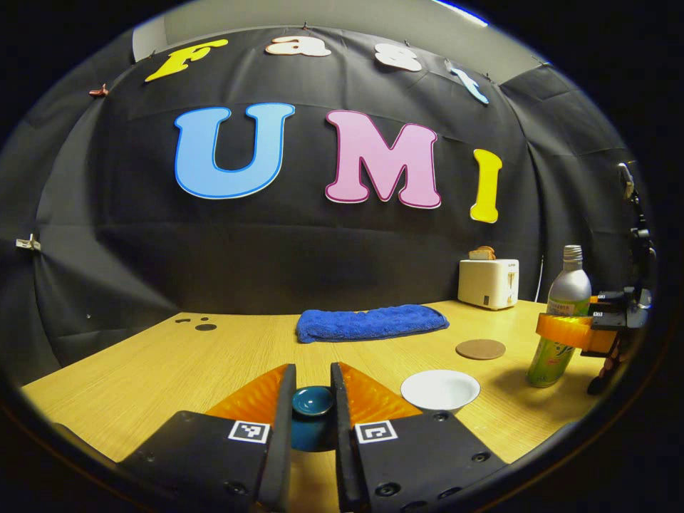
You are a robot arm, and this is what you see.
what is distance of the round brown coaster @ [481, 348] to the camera Around 320 millimetres
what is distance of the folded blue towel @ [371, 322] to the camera Around 485 millimetres
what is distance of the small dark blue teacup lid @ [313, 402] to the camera Around 96 millimetres
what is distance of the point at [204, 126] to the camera Around 424 millimetres
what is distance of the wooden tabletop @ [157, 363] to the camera Around 229 millimetres
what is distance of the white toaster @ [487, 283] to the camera Around 599 millimetres
